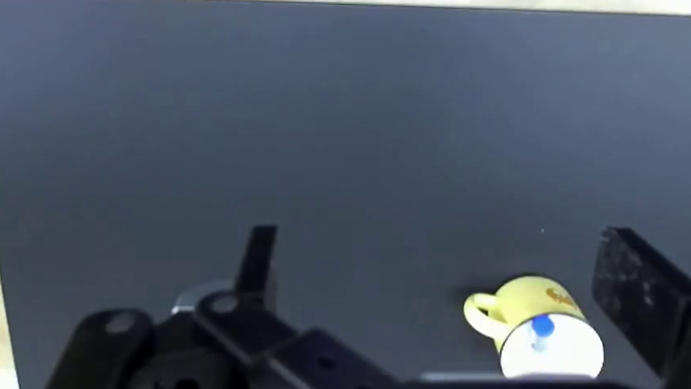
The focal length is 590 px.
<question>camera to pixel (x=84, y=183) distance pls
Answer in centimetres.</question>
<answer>60.6 centimetres.</answer>
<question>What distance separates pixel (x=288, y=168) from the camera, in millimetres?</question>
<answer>589 millimetres.</answer>
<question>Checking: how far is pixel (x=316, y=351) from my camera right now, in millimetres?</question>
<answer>94 millimetres.</answer>
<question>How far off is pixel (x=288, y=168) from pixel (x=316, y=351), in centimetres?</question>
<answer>50.1 centimetres.</answer>
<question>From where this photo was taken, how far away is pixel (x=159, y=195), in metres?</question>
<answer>0.606 metres.</answer>
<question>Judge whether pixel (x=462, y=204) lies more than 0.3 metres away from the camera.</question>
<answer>Yes.</answer>
